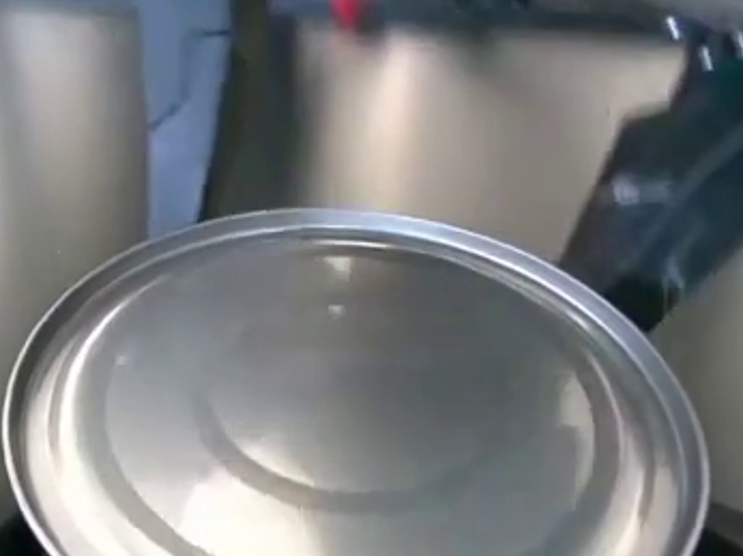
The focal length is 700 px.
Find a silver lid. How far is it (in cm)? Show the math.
Location: (353, 451)
Edge pixels: (11, 479), (707, 479)
Size in pixels = 707 − 11 = 696 px
Real size ≈ 7.7 cm
Depth = focal length × real size ÷ size in pixels = 700 × 7.7 ÷ 696 = 7.7 cm
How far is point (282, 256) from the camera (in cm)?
10.3
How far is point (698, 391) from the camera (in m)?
0.167
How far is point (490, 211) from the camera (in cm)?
24.4
